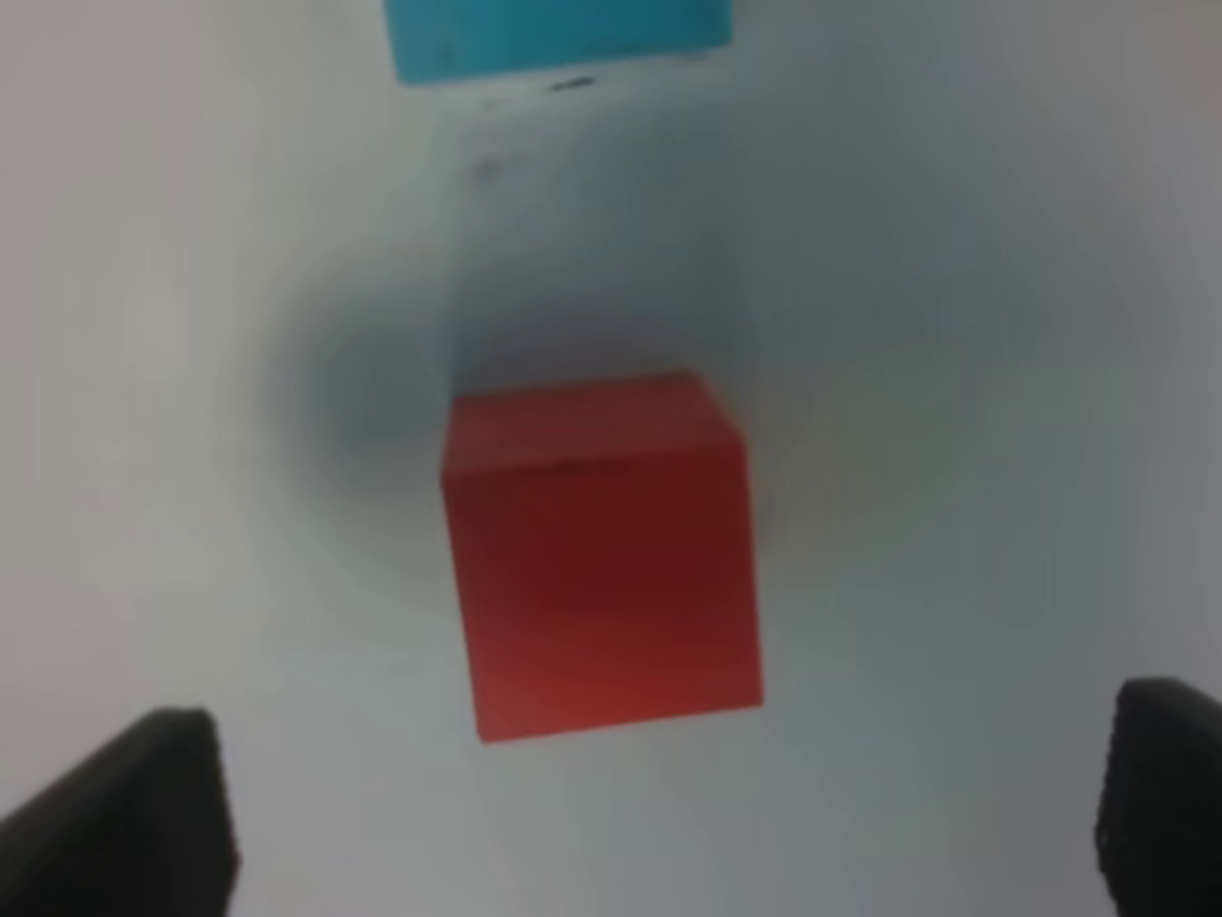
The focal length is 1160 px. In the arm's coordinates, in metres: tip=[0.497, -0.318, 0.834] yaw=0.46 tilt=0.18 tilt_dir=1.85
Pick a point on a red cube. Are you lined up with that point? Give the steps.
Red cube: pixel (602, 554)
Where the gripper would land: (615, 622)
Offset right in the picture ≈ -0.002 m
Offset up in the picture ≈ 0.009 m
Picture right, in the arm's axes = (cos(yaw), sin(yaw)) = (cos(0.46), sin(0.46)) = (0.896, 0.444)
Picture up, in the arm's axes = (-sin(yaw), cos(yaw)) = (-0.444, 0.896)
Move = offset right × picture right + offset up × picture up = -0.002 × (0.896, 0.444) + 0.009 × (-0.444, 0.896) = (-0.006, 0.007) m
New position = tip + move = (0.497, -0.318) + (-0.006, 0.007) = (0.491, -0.311) m
Length of the move = √((-0.006)² + 0.007²) = 0.009 m
Lined up (within 0.02 m)? 0.009 < 0.02, so yes
